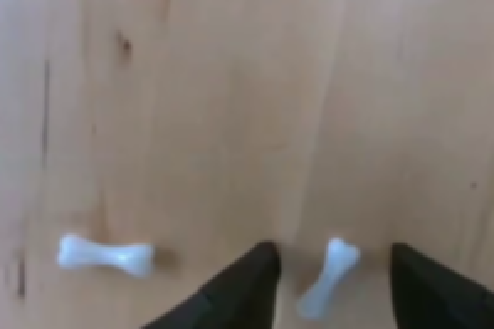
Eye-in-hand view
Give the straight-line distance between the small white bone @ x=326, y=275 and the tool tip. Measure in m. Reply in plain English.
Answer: Around 0.013 meters, I'd say.
